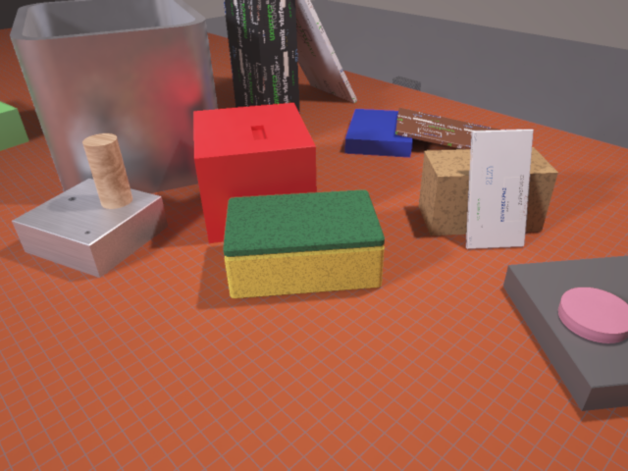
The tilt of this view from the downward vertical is 56 degrees.
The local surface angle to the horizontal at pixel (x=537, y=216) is 90 degrees.
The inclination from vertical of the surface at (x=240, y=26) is 0 degrees.
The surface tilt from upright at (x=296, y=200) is 90 degrees.
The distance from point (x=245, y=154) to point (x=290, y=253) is 3.1 inches.
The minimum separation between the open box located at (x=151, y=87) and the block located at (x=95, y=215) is 0.2 inches.
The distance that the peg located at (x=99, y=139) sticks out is 1.9 inches.
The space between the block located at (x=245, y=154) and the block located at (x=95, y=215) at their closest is 1.2 inches.
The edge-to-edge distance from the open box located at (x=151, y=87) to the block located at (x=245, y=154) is 0.3 inches.
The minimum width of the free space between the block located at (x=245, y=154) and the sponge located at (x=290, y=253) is 0.2 inches.
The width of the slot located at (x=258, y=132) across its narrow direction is 0.4 inches.
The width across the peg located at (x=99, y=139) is 0.8 inches.
